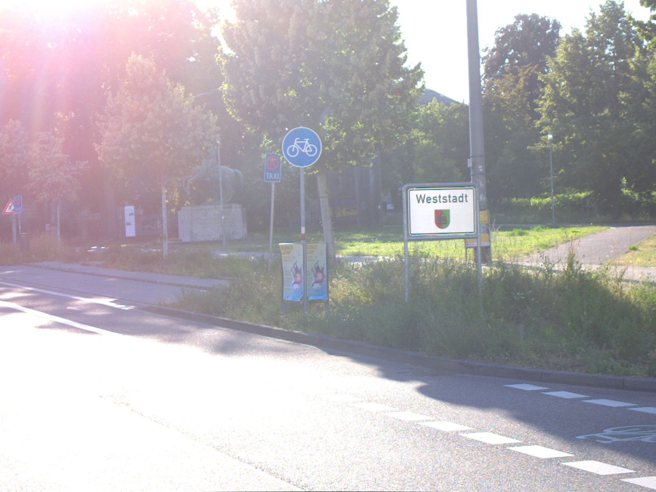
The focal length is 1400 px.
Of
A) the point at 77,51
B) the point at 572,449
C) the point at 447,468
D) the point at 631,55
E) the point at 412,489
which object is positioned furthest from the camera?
the point at 631,55

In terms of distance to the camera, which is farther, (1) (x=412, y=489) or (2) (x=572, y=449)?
(2) (x=572, y=449)

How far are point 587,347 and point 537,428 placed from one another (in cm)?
484

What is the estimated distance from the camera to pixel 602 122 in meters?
79.2

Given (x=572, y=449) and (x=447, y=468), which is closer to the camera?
(x=447, y=468)

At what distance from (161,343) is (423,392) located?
22.5 feet

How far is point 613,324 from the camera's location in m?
16.0

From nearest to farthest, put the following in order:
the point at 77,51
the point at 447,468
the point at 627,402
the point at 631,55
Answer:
the point at 447,468
the point at 627,402
the point at 77,51
the point at 631,55

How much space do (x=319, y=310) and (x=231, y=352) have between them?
2785 millimetres

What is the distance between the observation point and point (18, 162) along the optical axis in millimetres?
68833

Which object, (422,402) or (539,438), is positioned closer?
(539,438)

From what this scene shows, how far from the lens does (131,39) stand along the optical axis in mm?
75500

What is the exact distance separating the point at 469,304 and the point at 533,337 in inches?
100

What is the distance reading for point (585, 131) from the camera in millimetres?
78829

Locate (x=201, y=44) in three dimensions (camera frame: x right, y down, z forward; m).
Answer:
(-6.88, -10.86, 76.10)

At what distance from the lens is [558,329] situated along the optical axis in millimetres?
17995

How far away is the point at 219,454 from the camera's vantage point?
9726 mm

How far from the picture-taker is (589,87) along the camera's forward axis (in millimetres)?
79528

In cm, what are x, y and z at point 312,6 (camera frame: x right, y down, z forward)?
(-32, -477, 2811)

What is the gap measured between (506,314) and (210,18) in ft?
204

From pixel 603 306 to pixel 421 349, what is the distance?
2.16m

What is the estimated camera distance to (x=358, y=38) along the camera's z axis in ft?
92.2

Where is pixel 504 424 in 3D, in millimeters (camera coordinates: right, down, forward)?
(1403, 1407, 11194)
